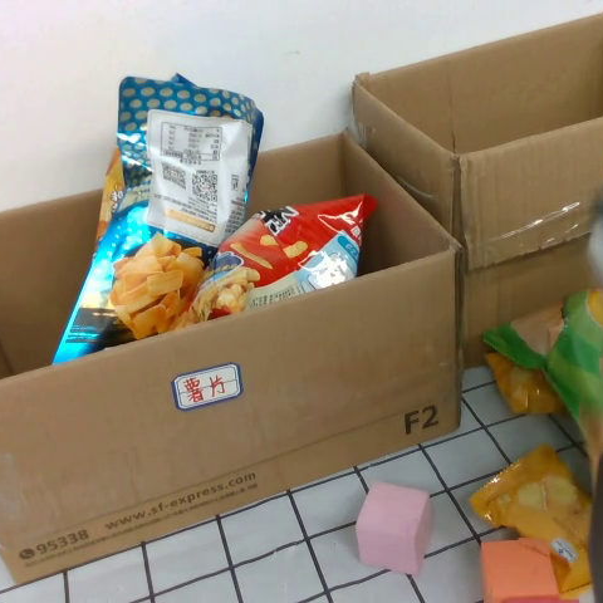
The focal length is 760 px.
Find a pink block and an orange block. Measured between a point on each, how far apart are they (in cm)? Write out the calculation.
Pink block: pixel (392, 528), depth ≈ 44.1 cm
Orange block: pixel (515, 565), depth ≈ 40.8 cm
Difference in the image plane ≈ 6.5 cm
Depth difference = 44.1 − 40.8 = 3.3 cm
Straight-line distance = √(difference in the image plane² + depth difference²) = √(6.5² + 3.3²) = 7.3 cm
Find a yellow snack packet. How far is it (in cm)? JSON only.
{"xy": [535, 499], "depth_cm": 45.2}
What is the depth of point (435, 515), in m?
0.483
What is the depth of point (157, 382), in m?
0.420
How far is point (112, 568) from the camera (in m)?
0.478
